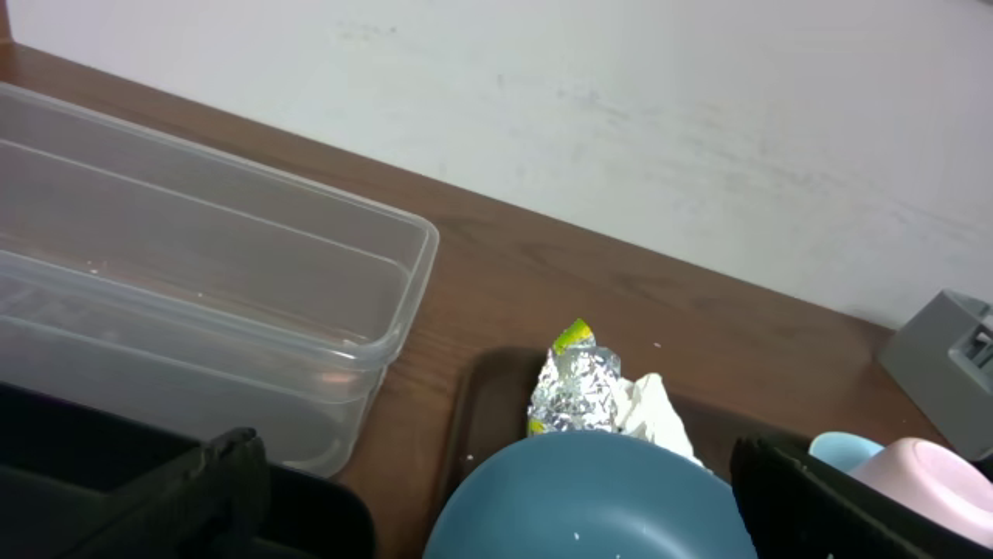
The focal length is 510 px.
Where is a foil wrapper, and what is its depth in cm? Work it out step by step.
Location: (574, 396)
Opposite edges: (538, 378), (619, 374)
Apparent size = √((619 - 538)² + (378 - 374)²) = 81 px
Real size ≈ 5.5 cm
Depth = focal length · real size / apparent size = 510 · 5.5 / 81 = 34.6 cm
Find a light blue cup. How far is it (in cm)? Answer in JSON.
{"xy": [843, 449], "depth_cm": 33.8}
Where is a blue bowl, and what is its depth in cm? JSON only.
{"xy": [587, 494], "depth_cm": 27.5}
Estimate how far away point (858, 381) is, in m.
0.52
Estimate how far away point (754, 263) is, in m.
0.64
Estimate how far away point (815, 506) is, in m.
0.07
